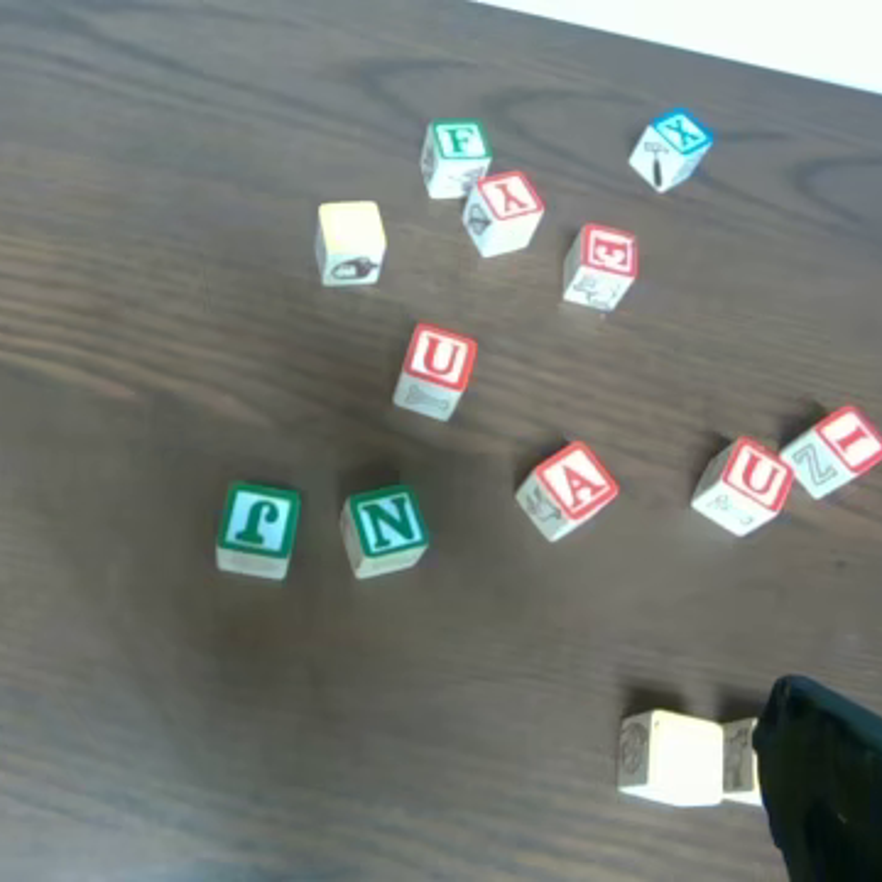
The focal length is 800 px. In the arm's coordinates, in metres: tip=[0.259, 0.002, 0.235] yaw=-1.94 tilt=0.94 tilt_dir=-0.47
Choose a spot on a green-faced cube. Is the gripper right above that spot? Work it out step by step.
Green-faced cube: at (258, 505)
Where the gripper would land: (268, 810)
Gap right in the image ~ -0.013 m
Gap up in the image ~ 0.114 m
Image right, in the arm's axes = (cos(yaw), sin(yaw)) = (cos(-1.94), sin(-1.94)) = (-0.361, -0.933)
Image up, in the arm's axes = (-sin(yaw), cos(yaw)) = (0.933, -0.361)
Move = gap right * image right + gap up * image up = -0.013 * (-0.361, -0.933) + 0.114 * (0.933, -0.361) = (0.111, -0.029) m
New position = tip + move = (0.259, 0.002) + (0.111, -0.029) = (0.370, -0.027) m
Distance to move = sqrt(0.111**2 + (-0.029)**2) = 0.115 m
Lined up (within 0.02 m)? 0.115 >= 0.02, so no
